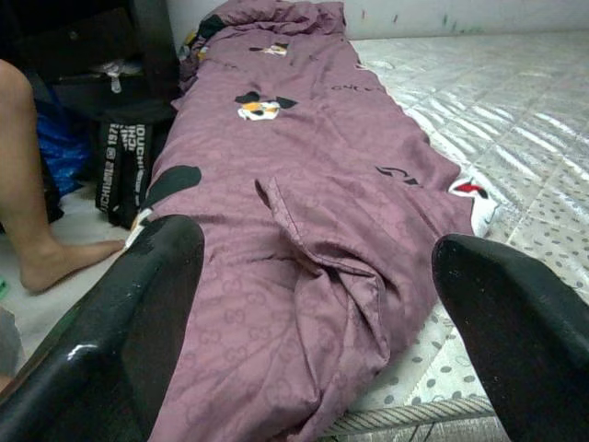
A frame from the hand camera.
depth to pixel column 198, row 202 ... 0.432 metres
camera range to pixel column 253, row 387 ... 0.212 metres
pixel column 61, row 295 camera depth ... 0.914 metres
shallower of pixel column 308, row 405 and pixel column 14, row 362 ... Pixel column 308, row 405
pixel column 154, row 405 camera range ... 0.073 metres
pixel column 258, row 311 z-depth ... 0.281 metres
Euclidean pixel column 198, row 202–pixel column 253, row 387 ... 0.264 metres
